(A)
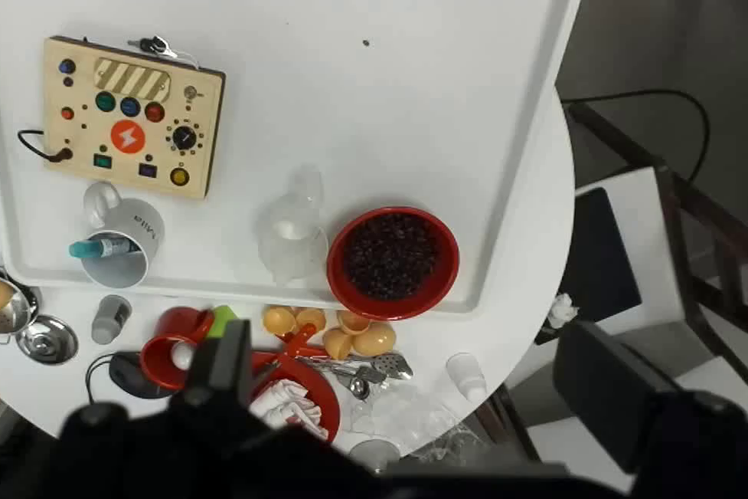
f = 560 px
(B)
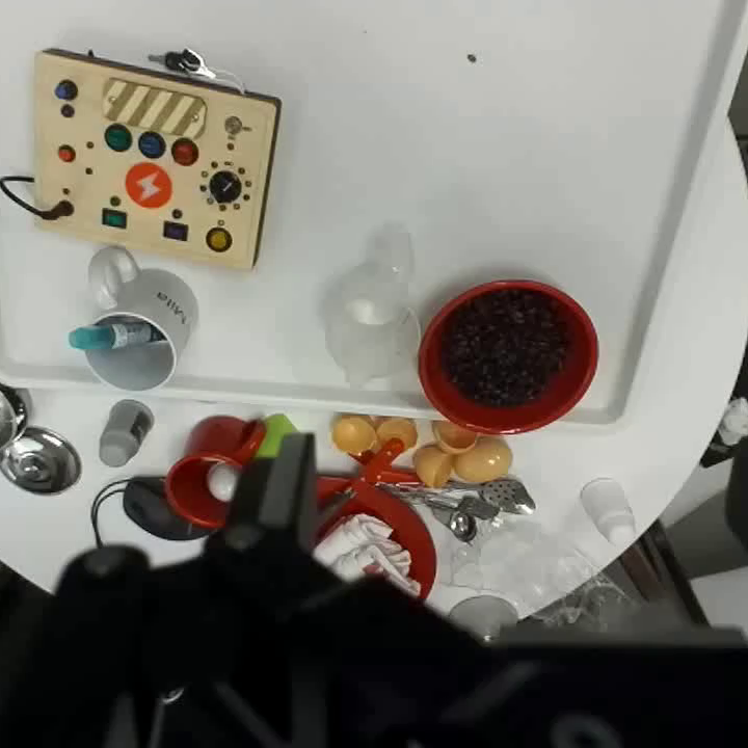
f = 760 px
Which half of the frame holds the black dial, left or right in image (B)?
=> left
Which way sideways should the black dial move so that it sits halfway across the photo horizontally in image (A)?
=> right
